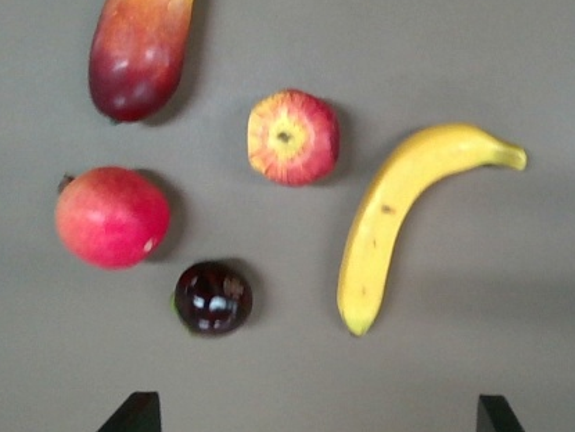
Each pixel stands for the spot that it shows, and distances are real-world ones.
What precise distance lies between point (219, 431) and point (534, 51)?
0.410m

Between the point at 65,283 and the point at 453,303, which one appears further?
the point at 65,283

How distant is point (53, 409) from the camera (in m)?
0.508

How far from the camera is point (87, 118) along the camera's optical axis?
0.468 metres

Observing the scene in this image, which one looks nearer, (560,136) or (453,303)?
(560,136)

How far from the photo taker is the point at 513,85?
39.6cm

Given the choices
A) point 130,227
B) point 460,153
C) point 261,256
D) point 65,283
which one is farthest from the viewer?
point 65,283

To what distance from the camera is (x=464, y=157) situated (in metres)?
0.381

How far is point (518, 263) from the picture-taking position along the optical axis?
410 mm

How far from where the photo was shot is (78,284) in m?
0.488

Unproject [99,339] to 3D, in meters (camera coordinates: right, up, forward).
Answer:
(-0.163, -0.109, 0.491)

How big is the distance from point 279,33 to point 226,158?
0.354ft

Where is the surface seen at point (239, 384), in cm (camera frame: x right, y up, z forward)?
(-4.1, -14.5, 47.0)

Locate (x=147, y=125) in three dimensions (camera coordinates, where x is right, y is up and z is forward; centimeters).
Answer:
(-11.4, 7.5, 45.9)

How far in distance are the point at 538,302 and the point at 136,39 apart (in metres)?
0.364

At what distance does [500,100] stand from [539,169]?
62 mm

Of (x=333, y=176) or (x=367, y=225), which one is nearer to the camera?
(x=367, y=225)

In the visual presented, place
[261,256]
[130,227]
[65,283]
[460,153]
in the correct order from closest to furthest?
[460,153] → [130,227] → [261,256] → [65,283]

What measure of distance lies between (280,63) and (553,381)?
1.117 ft

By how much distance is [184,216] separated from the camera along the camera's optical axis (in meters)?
0.462

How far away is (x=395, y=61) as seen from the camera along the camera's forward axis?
41.2 cm

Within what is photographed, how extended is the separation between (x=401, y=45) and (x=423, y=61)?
2.1 cm

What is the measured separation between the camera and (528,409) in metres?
0.422
